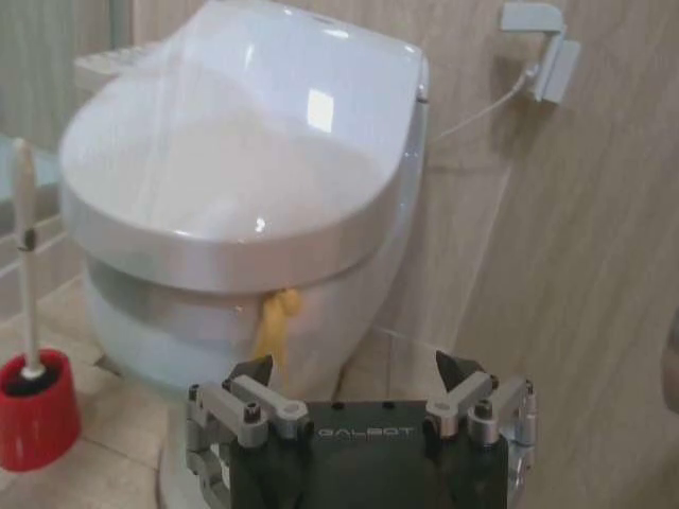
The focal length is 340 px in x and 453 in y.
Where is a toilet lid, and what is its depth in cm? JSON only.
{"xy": [231, 167], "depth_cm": 31.1}
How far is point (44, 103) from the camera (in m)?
0.778
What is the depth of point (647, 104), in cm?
48.9
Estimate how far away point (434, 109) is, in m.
0.853
